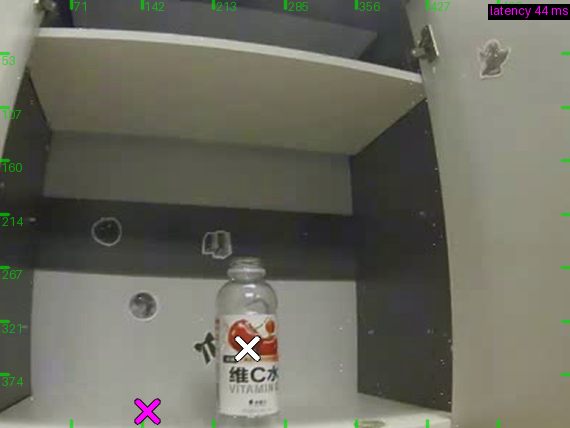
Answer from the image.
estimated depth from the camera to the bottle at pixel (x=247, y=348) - 16in
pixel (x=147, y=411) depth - 20in
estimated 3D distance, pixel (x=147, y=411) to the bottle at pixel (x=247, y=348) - 8in
